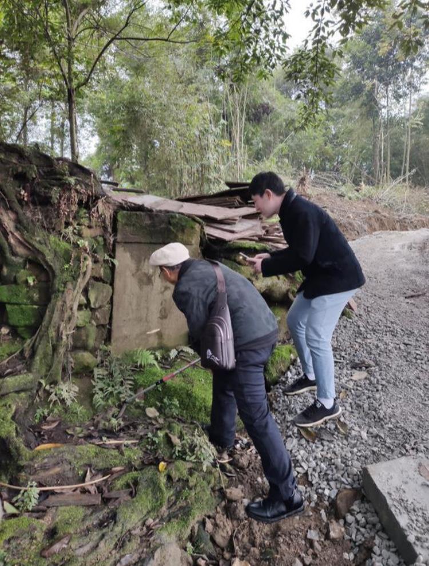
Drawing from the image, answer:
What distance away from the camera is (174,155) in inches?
361

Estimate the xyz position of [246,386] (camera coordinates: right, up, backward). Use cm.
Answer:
(20, -67, -237)

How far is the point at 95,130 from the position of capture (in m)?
14.6

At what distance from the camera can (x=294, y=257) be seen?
2.84 meters

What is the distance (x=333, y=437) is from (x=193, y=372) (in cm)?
144

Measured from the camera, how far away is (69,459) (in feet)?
8.89

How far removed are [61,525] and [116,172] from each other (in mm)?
12491

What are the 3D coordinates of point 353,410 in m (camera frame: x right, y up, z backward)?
(1.25, -1.15, -3.30)

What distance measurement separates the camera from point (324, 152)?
20172 mm

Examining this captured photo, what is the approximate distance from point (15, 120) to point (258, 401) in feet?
36.1

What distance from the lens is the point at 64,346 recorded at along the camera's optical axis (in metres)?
3.41

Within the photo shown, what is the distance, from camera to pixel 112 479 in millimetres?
2658

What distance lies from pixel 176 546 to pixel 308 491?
39.7 inches

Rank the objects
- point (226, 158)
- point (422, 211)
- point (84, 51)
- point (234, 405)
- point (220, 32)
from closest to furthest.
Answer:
point (234, 405) → point (220, 32) → point (84, 51) → point (226, 158) → point (422, 211)

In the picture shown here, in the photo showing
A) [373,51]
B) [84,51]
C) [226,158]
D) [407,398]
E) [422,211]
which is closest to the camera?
[407,398]

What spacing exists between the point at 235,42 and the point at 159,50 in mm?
4129

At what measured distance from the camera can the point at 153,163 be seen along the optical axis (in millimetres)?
9773

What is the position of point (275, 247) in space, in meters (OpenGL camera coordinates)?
(0.78, 0.45, -4.74)

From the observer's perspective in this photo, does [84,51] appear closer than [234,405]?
No

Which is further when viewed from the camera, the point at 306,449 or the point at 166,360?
the point at 166,360

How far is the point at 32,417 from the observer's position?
3.06 meters

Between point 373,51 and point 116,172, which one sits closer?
point 116,172

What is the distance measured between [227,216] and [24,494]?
339 cm
